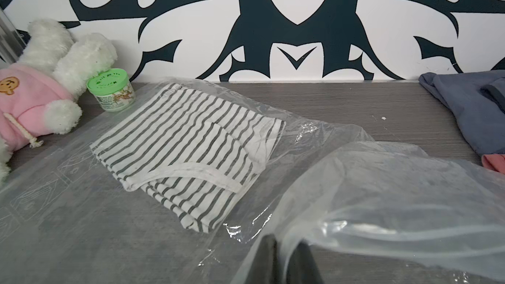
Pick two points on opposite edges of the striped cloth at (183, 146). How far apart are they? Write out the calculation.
True size ≈ 20.6 cm
Edge pixels: (152, 196), (216, 96)
Size in the image = √((216 − 152)² + (196 − 96)²) = 119 px
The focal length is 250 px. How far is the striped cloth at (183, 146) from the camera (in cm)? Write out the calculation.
Depth = focal length × true size ÷ size in the image = 250 × 20.6 ÷ 119 = 43.3 cm
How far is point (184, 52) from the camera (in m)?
0.53
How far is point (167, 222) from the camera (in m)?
0.32
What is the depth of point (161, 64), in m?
0.55
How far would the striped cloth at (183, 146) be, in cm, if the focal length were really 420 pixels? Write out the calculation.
Depth = focal length × true size ÷ size in the image = 420 × 20.6 ÷ 119 = 72.7 cm
